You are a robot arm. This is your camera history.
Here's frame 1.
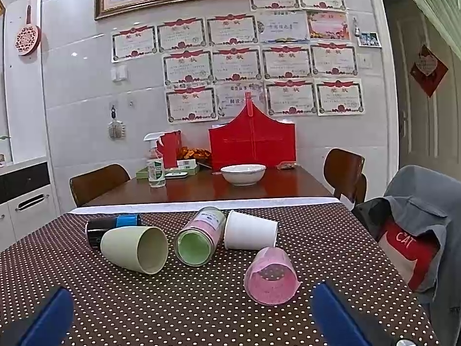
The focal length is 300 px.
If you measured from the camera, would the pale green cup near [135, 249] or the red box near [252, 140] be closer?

pale green cup

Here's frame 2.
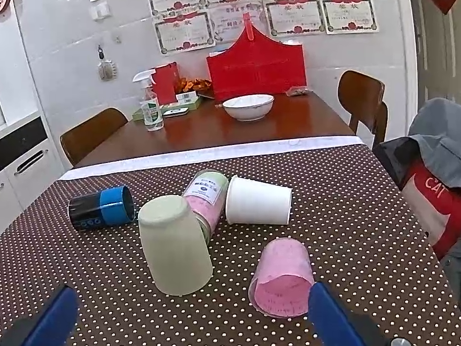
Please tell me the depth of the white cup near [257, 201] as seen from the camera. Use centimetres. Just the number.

41.2

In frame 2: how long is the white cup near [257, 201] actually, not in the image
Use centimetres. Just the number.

9.2

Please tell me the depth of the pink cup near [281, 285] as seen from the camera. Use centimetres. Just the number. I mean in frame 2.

27.9

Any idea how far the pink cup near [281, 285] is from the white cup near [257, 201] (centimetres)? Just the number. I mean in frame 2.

15.6

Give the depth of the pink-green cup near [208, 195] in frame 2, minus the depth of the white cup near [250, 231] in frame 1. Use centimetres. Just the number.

-8.2

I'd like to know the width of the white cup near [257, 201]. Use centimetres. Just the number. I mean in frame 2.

6.1

